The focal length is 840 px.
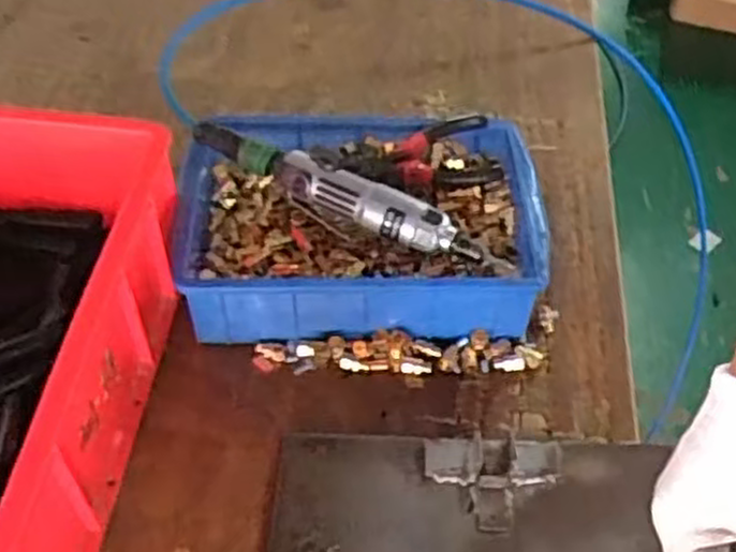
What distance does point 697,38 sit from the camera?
7.306 feet

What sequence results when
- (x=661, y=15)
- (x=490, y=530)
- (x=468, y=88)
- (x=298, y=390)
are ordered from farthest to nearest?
(x=661, y=15)
(x=468, y=88)
(x=298, y=390)
(x=490, y=530)

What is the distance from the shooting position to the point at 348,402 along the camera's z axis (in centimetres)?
65.6

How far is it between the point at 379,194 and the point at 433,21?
0.382 metres

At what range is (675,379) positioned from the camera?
1.500m

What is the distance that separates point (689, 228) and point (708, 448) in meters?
1.496

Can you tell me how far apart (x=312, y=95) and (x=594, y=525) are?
0.560 meters

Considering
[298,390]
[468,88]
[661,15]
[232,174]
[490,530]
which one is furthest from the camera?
[661,15]

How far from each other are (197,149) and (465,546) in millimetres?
403

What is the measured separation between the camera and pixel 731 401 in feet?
1.358

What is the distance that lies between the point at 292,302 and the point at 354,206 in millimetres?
100

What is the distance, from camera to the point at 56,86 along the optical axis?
90.1 centimetres

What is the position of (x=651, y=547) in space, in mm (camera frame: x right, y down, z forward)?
(199, 190, 570)

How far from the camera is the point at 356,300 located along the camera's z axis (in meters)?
0.646

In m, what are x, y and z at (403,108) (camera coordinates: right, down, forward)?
(0.040, -0.182, 0.916)

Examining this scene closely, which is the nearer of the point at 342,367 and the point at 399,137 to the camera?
the point at 342,367

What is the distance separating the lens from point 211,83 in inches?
36.48

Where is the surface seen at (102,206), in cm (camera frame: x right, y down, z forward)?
(-21.4, -5.6, 69.6)

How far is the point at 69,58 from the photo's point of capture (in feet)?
3.209

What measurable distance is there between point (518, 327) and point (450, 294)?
0.078 meters

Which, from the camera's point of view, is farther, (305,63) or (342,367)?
(305,63)

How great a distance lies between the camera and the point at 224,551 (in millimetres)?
580

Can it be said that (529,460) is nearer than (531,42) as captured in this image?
Yes
